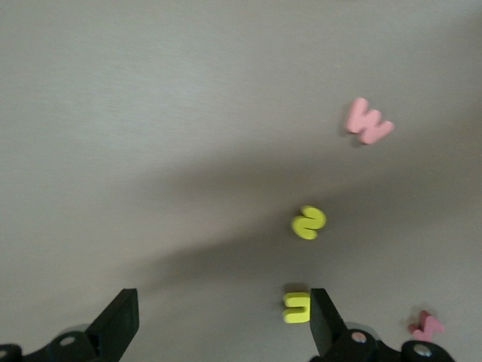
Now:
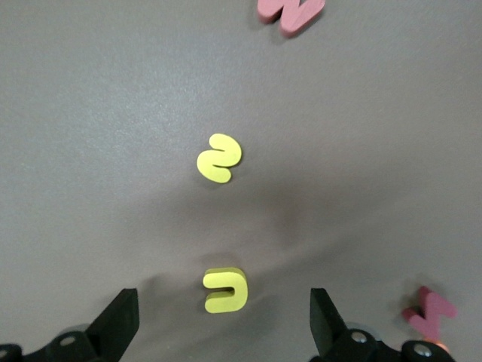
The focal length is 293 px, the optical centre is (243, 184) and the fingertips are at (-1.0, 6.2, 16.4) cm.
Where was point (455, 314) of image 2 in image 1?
[444, 330]
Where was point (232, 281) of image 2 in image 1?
[304, 303]
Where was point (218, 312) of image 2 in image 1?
[292, 322]
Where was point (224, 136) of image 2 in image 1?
[315, 210]
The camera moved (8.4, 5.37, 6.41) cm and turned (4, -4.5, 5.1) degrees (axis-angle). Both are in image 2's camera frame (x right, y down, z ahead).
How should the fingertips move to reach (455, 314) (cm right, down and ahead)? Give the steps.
Match in image 1: (444, 330)
Lens distortion: small
Without the rotation = (444, 330) rotated by (-4, 4.5, -5.1) degrees = (503, 345)
Disparity in x = 503 - 455 = 48 px
Pixels from centre = 503 - 243 = 260 px
Depth = (focal length * move right - pixels from centre * move ahead) / disparity = (293 * 8.4 - 260 * 6.41) / 48 = (2461.2 - 1666.6) / 48 = 794.6 / 48 = 16.6 cm
Right of the camera: about 12.2 cm
Down from the camera: about 7.4 cm
From the fingertips = (right, down, depth) - fingertips = (12.2, 7.4, 16.6) - (-1.0, 6.2, 16.4) = (13.2, 1.2, 0.2) cm
Would closing now pinch that exact spot? no
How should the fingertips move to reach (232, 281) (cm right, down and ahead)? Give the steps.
Match in image 1: (304, 303)
Lens distortion: small
Without the rotation = (304, 303) rotated by (-4, 4.5, -5.1) degrees = (343, 323)
Disparity in x = 343 - 232 = 111 px
Pixels from centre = 343 - 243 = 100 px
Depth = (focal length * move right - pixels from centre * move ahead) / disparity = (293 * 8.4 - 100 * 6.41) / 111 = (2461.2 - 641) / 111 = 1820.2 / 111 = 16.4 cm
Right of the camera = (x - centre x) * depth / focal length = (232 - 243) * 16.4 / 293 = -0.6 cm
Down from the camera = (y - centre y) * depth / focal length = (281 - 184) * 16.4 / 293 = 5.4 cm
From the fingertips = (right, down, depth) - fingertips = (-0.6, 5.4, 16.4) - (-1.0, 6.2, 16.4) = (0.4, -0.8, 0.0) cm
Would closing now pinch that exact spot? yes
